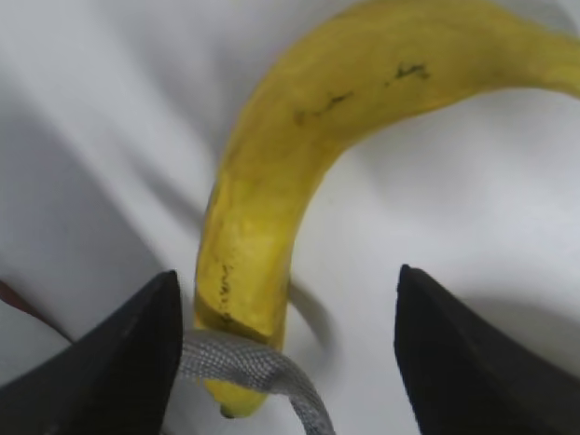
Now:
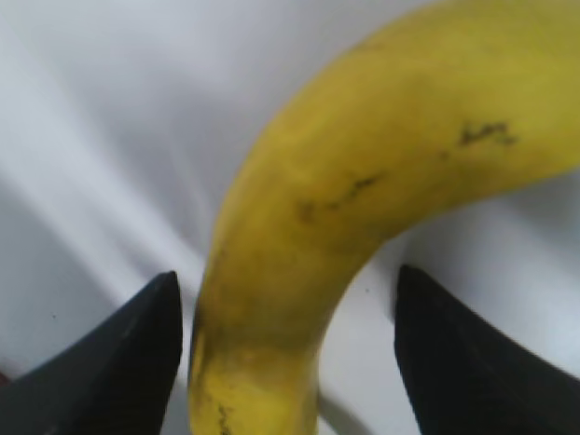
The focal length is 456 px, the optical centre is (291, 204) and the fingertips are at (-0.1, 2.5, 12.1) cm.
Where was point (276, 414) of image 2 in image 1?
[264, 270]
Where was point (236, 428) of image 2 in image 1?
[233, 283]
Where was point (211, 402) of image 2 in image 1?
[217, 262]
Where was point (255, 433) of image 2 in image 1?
[247, 287]
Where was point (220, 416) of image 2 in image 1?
[223, 274]
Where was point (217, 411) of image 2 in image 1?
[221, 269]
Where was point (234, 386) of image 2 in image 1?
[236, 248]
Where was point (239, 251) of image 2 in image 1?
[249, 147]
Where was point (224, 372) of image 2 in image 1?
[229, 237]
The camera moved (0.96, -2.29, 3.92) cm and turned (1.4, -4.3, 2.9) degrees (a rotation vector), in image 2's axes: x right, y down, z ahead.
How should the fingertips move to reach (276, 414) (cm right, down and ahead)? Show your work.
Match in image 1: (264, 270)
Lens distortion: small
Without the rotation = (264, 270) rotated by (-1.4, 4.3, -2.9) degrees = (302, 282)
Parallax in y = 282 − 414 = -132 px
Pixels from centre = 282 − 204 = 78 px
Depth = (focal length × move down − pixels from centre × move ahead) ÷ parallax = (456 × (-2.29) − 78 × 3.92) ÷ (-132) = (-1044.24 − 305.76) ÷ (-132) = -1350 ÷ (-132) = 10.2 cm
Right of the camera = (x − centre x) × depth ÷ focal length = (276 − 291) × 10.2 ÷ 456 = -0.3 cm
Down from the camera = (y − centre y) × depth ÷ focal length = (414 − 204) × 10.2 ÷ 456 = 4.7 cm
Offset = (right, down, depth) − fingertips = (-0.3, 4.7, 10.2) − (-0.1, 2.5, 12.1) = (-0.2, 2.2, -1.9) cm
Between the fingers? maybe
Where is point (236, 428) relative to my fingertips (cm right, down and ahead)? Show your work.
Match in image 1: (233, 283)
Lens distortion: small
Without the rotation = (233, 283) rotated by (-1.4, 4.3, -2.9) degrees = (272, 296)
Parallax in y = 296 − 428 = -132 px
Pixels from centre = 296 − 204 = 92 px
Depth = (focal length × move down − pixels from centre × move ahead) ÷ parallax = (456 × (-2.29) − 92 × 3.92) ÷ (-132) = (-1044.24 − 360.64) ÷ (-132) = -1404.88 ÷ (-132) = 10.6 cm
Right of the camera = (x − centre x) × depth ÷ focal length = (236 − 291) × 10.6 ÷ 456 = -1.3 cm
Down from the camera = (y − centre y) × depth ÷ focal length = (428 − 204) × 10.6 ÷ 456 = 5.2 cm
Offset = (right, down, depth) − fingertips = (-1.3, 5.2, 10.6) − (-0.1, 2.5, 12.1) = (-1.2, 2.7, -1.5) cm
Between the fingers? maybe
